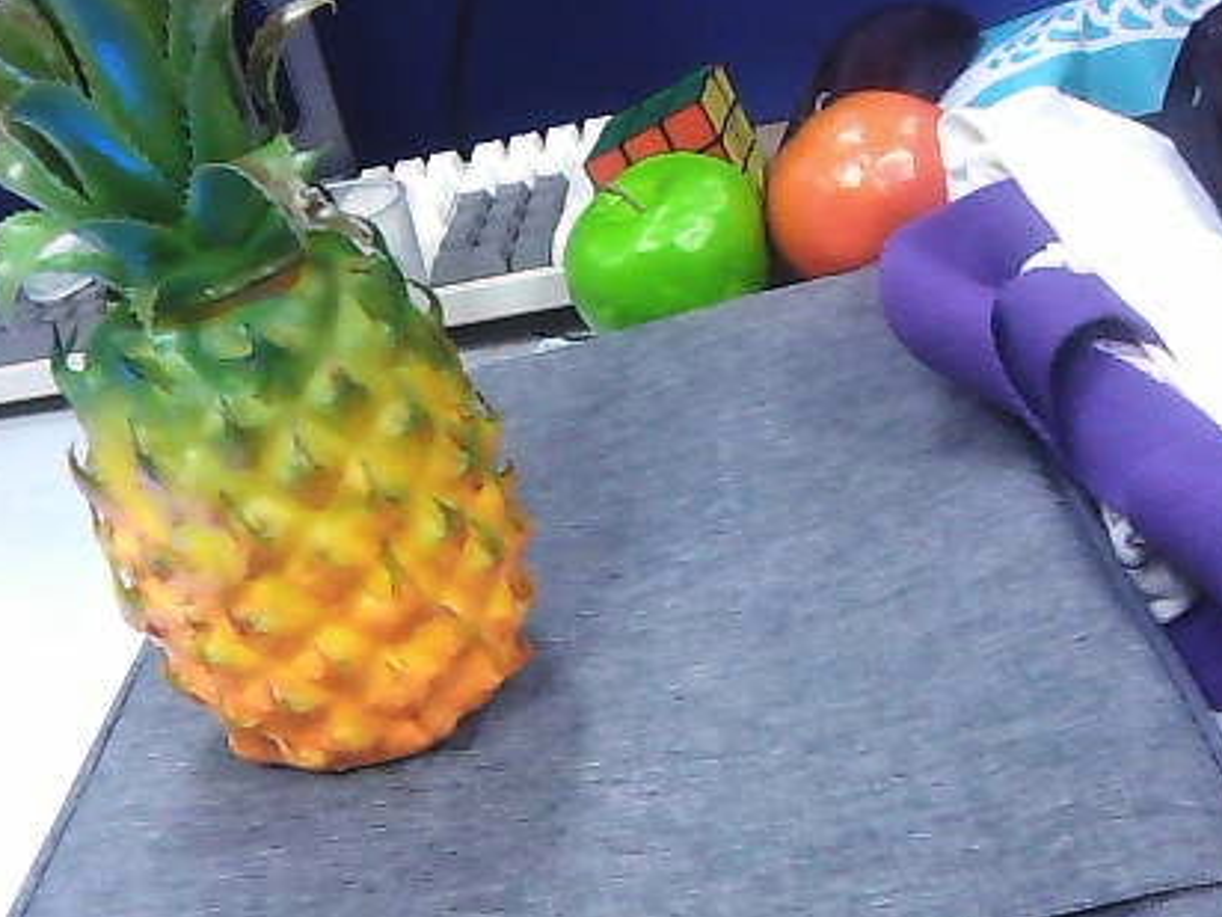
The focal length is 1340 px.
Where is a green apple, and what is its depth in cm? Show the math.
Location: (671, 238)
Edge pixels: (565, 263), (762, 207)
Span in the image = sqrt((762 - 565)**2 + (263 - 207)**2) = 205 px
Actual span ~ 7.8 cm
Depth = focal length * actual span / span in the image = 1340 * 7.8 / 205 = 51.0 cm
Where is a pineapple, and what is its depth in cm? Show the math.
Location: (295, 482)
Edge pixels: (54, 376), (377, 243)
Span in the image = sqrt((377 - 54)**2 + (376 - 243)**2) = 349 px
Actual span ~ 7.7 cm
Depth = focal length * actual span / span in the image = 1340 * 7.7 / 349 = 29.6 cm
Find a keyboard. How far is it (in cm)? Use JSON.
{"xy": [493, 215], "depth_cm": 63.1}
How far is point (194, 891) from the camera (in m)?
0.32
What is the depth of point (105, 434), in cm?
29.5
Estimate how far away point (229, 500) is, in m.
0.29
